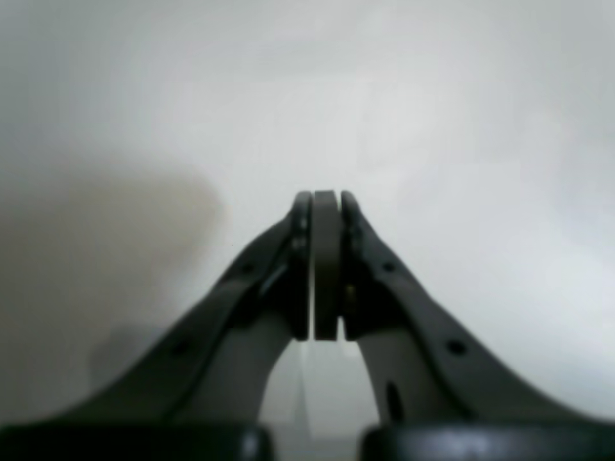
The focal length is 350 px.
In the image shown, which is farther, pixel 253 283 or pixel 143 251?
pixel 143 251

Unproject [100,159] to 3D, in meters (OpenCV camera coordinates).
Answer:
(-0.091, -0.031, 0.156)

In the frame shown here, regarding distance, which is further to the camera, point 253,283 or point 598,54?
point 598,54

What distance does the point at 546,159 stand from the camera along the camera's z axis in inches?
6.02

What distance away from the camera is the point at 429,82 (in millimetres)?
152

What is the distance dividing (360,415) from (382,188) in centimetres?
10.7

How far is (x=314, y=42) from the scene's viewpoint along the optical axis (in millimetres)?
153

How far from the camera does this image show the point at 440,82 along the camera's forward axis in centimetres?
15.2

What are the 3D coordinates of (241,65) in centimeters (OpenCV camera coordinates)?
(-2.8, -7.2, 15.4)

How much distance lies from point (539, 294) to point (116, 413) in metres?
0.17

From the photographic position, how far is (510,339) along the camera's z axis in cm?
15.6

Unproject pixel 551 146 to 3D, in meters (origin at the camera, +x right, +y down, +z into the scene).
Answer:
(0.110, -0.038, 0.152)

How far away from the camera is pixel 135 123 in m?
0.15

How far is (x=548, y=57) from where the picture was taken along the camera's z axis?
5.93 inches

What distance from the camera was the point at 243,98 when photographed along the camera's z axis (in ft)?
0.51

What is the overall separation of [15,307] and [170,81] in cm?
12.3

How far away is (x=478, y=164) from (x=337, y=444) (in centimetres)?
14.5

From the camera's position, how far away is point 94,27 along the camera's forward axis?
0.505 feet

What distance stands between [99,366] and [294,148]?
0.13 meters

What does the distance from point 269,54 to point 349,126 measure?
1.83 inches

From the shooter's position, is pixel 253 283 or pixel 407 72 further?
pixel 407 72
